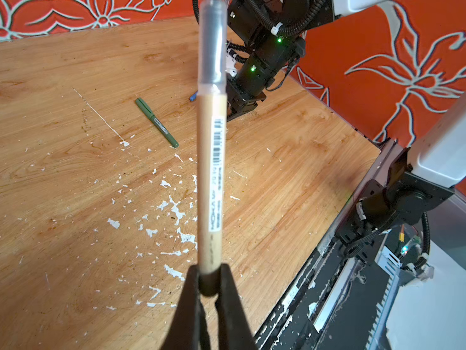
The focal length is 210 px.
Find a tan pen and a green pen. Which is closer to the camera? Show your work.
Tan pen: at (211, 99), depth ≈ 7.5 cm
Green pen: at (146, 109), depth ≈ 44.3 cm
Depths: 7.5 < 44.3
Closer to the camera: tan pen
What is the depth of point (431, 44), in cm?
48.9
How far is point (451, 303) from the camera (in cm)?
37.0
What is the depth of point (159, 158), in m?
0.397
